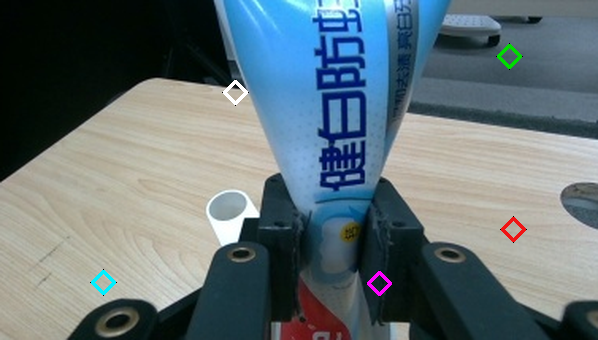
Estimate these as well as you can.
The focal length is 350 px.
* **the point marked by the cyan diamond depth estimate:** 262 mm
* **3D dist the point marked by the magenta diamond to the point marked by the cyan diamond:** 258 mm
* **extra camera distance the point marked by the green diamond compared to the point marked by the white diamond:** 1118 mm
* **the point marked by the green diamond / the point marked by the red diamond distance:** 1640 mm
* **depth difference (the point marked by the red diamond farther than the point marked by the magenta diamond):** 176 mm
